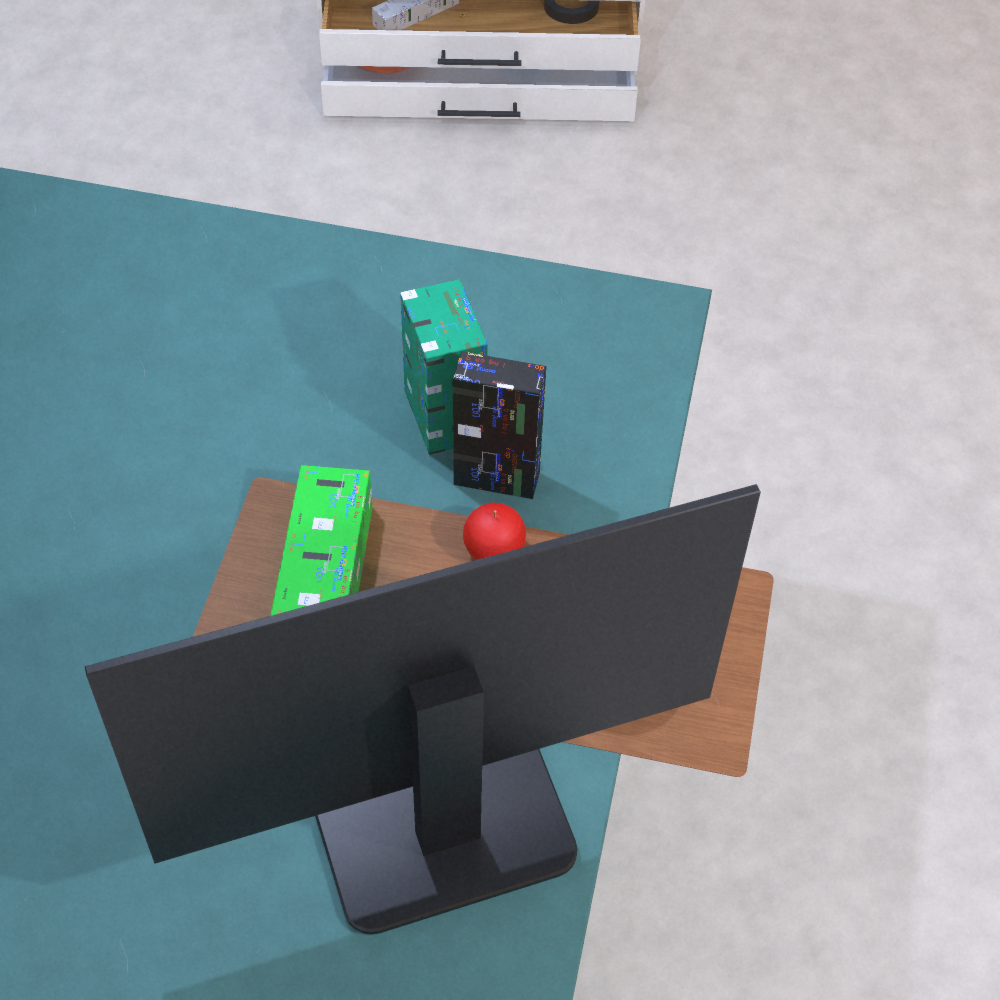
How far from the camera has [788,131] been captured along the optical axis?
10.519ft

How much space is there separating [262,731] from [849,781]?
1.318 metres

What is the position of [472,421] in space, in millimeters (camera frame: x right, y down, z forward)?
(-28, -79, 1668)

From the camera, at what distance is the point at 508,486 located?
5.719 feet

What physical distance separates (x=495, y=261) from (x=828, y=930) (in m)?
1.023

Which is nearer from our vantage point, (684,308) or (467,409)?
(467,409)

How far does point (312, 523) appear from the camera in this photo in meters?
1.649

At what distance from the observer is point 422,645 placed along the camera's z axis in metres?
1.259

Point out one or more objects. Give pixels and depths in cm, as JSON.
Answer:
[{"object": "monitor", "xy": [428, 707], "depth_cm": 128.4}]

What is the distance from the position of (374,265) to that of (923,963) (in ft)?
3.892

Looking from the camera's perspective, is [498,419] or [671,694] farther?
[498,419]

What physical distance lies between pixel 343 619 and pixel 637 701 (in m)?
0.365

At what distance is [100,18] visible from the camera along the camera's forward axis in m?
3.370

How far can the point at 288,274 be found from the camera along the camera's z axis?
1941 millimetres

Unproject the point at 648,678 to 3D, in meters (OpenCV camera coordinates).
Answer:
(0.129, 0.155, 1.429)

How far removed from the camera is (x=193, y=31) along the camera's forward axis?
10.994ft

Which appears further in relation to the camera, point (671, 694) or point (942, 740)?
point (942, 740)

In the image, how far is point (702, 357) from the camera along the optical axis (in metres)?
2.857
